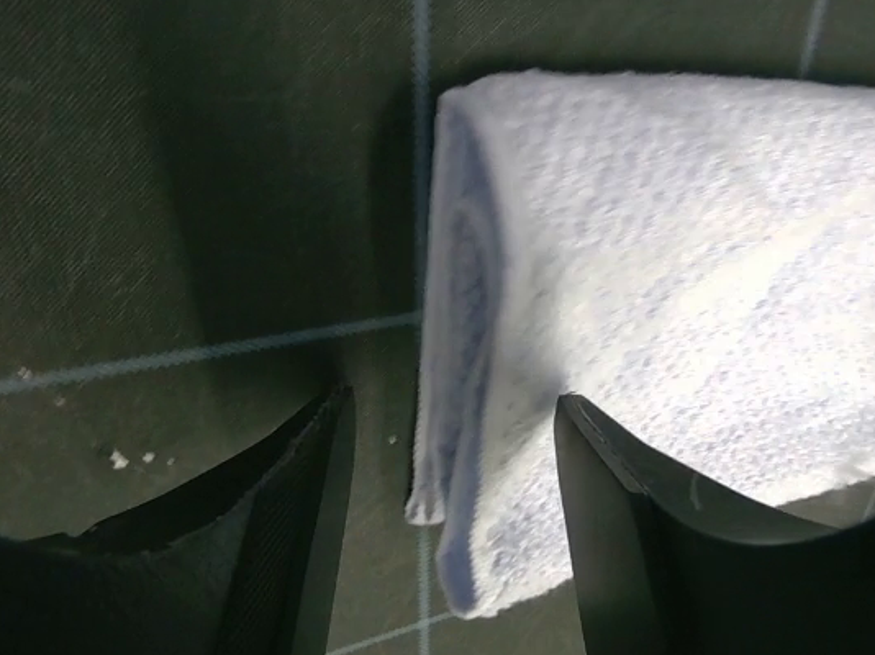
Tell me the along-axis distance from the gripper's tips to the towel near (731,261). 32 mm more.
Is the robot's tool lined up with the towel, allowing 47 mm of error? No.
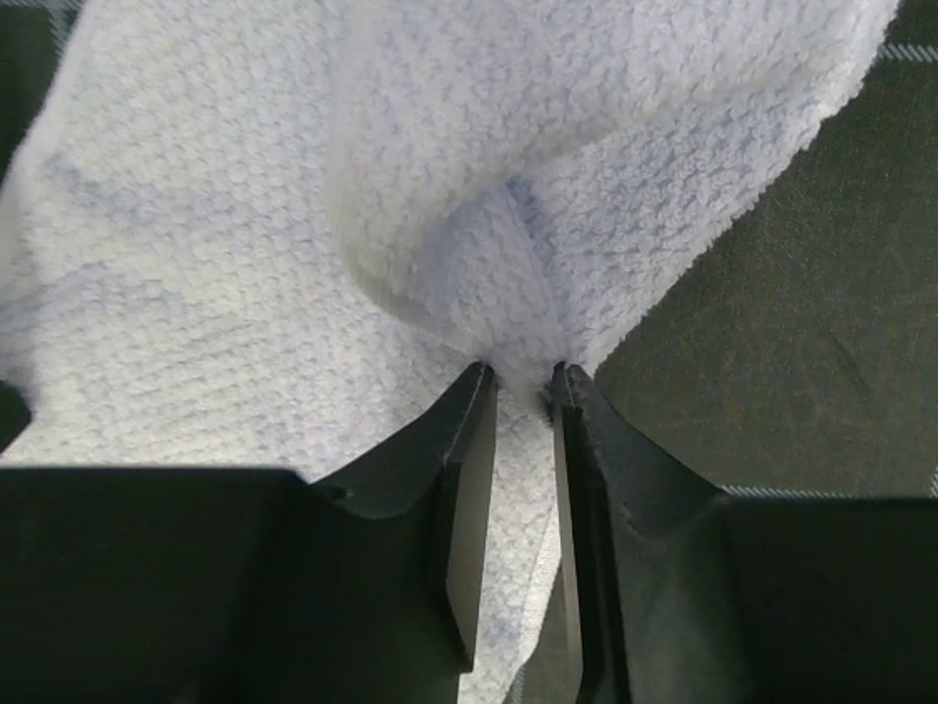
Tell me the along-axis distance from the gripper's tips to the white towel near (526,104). 33 mm more.
